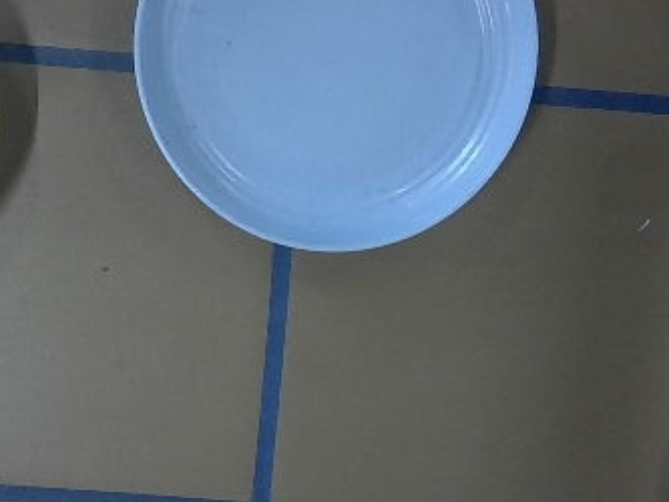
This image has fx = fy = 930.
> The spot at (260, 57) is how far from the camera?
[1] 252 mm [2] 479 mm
2
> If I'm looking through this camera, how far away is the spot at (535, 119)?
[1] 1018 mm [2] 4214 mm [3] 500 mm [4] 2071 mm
3
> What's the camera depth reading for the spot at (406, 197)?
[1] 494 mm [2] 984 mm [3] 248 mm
1
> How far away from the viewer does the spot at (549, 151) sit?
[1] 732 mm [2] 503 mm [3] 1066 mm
2
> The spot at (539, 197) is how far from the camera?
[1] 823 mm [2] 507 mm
2
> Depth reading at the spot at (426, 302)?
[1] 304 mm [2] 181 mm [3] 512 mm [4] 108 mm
3
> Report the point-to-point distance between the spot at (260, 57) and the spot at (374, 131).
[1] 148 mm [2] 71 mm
2
